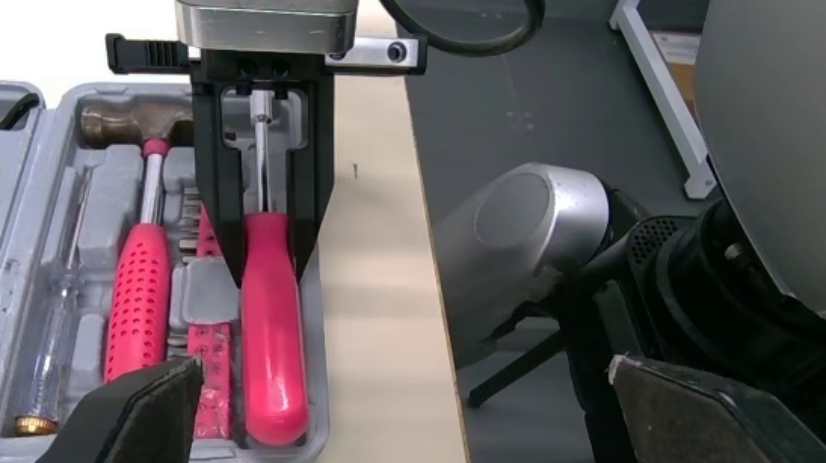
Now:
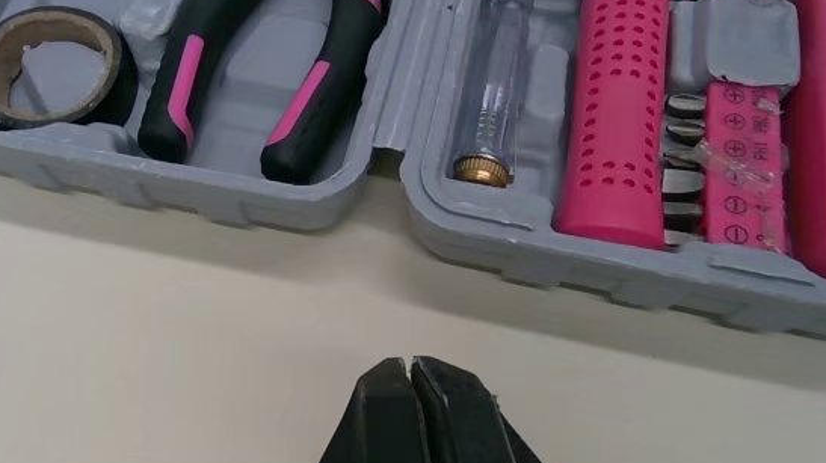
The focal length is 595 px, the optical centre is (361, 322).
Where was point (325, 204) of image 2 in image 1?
out of view
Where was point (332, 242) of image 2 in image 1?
out of view
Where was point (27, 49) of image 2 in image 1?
out of view
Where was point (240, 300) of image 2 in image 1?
out of view
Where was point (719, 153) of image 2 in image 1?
hidden
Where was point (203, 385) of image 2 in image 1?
out of view
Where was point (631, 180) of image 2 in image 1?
hidden
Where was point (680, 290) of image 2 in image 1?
out of view
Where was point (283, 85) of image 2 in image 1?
out of view
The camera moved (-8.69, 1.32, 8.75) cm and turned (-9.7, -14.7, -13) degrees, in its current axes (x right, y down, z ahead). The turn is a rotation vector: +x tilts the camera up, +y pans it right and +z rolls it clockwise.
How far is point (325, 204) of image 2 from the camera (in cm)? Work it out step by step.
Same point in image 1: out of view, so can't triangulate
Depth by eye ≈ 13.0 cm
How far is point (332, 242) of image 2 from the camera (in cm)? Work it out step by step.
Same point in image 1: out of view, so can't triangulate
Depth by eye ≈ 14.8 cm
